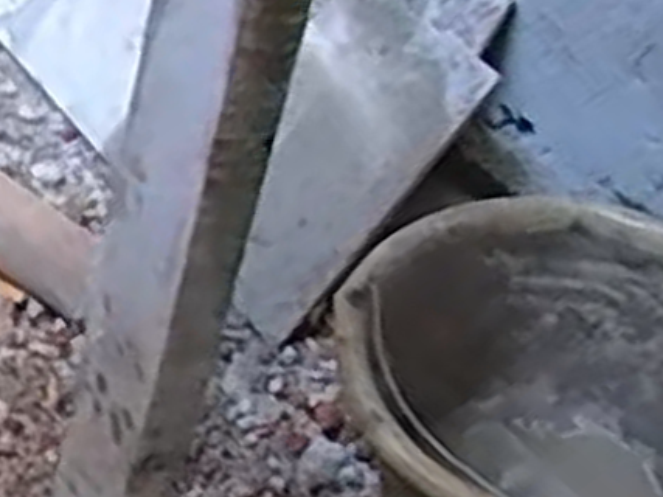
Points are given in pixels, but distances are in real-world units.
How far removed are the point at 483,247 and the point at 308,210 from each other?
8.10 inches

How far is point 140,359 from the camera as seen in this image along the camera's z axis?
56.2 cm

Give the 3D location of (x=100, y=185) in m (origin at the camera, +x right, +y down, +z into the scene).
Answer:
(-0.202, -0.056, 1.045)

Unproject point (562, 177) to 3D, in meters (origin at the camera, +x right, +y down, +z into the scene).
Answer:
(0.170, -0.052, 0.945)

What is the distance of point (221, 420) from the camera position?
84.8 centimetres

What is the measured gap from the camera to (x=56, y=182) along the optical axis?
3.492 ft

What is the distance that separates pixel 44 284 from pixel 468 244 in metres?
0.327

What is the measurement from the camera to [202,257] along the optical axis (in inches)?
20.98

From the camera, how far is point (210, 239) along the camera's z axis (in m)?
0.531

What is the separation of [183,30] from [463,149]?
54.1 centimetres

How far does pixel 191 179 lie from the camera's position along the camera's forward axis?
0.514m

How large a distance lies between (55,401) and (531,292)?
1.100 ft

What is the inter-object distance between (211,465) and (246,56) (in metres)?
0.392

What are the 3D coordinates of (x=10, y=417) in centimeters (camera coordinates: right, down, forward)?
(-22.7, 11.9, 82.9)

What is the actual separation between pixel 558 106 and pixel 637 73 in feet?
0.261

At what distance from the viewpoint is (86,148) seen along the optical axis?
3.606 ft

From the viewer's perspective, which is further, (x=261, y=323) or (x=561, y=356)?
(x=261, y=323)

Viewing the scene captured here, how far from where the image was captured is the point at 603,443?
789mm

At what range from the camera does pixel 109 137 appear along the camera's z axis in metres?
1.092
